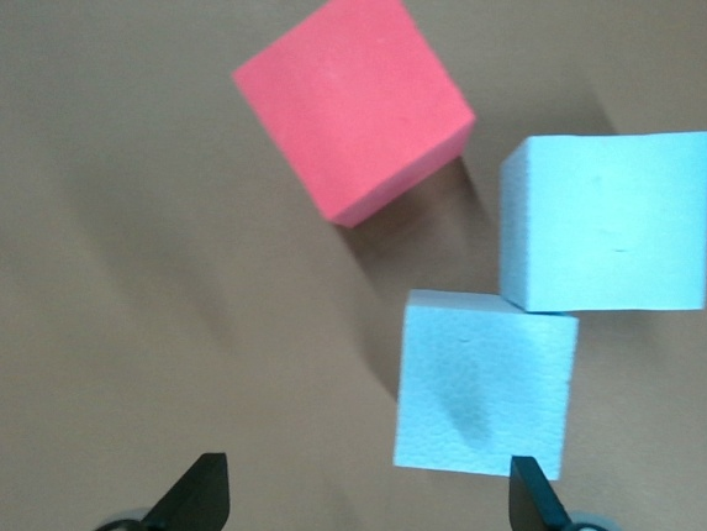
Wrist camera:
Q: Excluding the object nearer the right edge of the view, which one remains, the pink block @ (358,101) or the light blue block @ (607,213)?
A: the pink block
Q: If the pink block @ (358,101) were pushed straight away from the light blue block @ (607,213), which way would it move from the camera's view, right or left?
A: left
